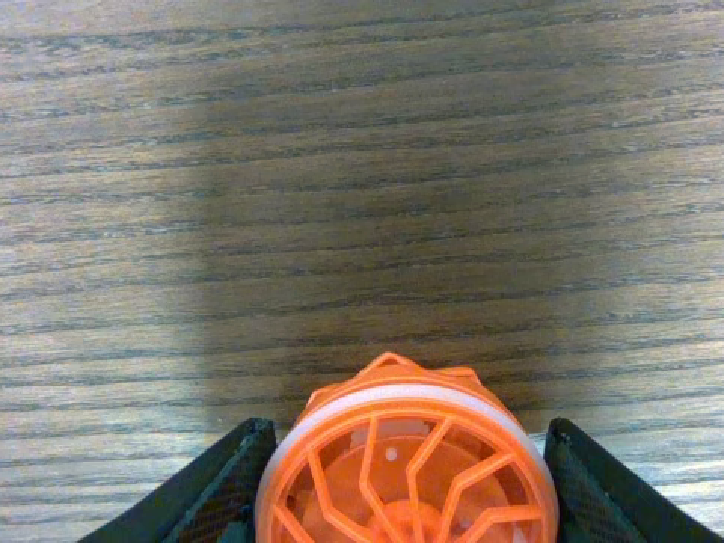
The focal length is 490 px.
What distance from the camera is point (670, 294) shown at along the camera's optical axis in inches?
3.79

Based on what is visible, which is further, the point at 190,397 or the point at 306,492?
the point at 190,397

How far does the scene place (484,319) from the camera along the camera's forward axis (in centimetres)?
10.0

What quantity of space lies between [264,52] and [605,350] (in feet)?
0.301

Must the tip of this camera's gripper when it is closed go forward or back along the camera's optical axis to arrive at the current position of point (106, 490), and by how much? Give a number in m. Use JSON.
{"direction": "forward", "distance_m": 0.017}

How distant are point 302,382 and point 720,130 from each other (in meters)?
0.099

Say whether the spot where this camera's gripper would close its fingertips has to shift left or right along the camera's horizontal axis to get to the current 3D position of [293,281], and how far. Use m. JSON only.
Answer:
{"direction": "left", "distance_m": 0.021}

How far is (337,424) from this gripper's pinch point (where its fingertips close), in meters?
0.021

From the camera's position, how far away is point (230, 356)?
10.6cm

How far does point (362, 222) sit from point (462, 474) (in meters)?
0.050

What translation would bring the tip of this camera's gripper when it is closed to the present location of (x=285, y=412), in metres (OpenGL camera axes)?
(-0.023, 0.004, -0.011)

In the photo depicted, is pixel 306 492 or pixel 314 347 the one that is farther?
pixel 314 347

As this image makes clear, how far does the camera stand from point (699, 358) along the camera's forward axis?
0.320 ft

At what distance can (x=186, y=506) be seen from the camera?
6.5cm

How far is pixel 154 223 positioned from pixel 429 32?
6.6cm

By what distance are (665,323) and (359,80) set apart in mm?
80

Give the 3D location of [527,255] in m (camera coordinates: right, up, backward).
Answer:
(0.034, 0.003, -0.098)

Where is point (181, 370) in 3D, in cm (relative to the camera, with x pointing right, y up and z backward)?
(-3.8, -2.1, -10.7)

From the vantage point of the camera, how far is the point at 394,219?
0.099 meters

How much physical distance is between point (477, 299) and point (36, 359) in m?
0.094

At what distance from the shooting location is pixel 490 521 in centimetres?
7.7

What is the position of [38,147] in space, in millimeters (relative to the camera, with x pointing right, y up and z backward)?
(-64, 25, -103)

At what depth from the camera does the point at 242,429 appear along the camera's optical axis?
0.089 m

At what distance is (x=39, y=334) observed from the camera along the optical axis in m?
0.108
